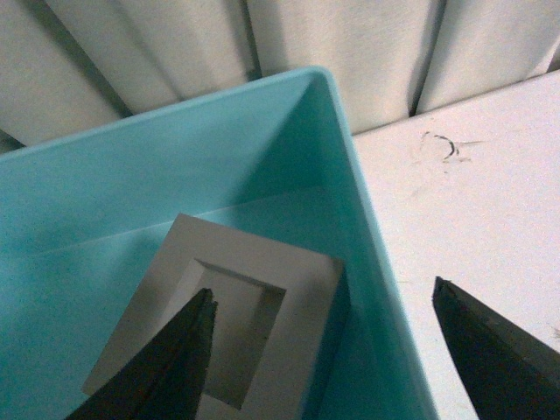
- the box at (254, 157) lateral offset from the fingertips (millimeters): 26 left
- the box at (254, 157) along-axis offset from the jaw tips (millimeters): 146
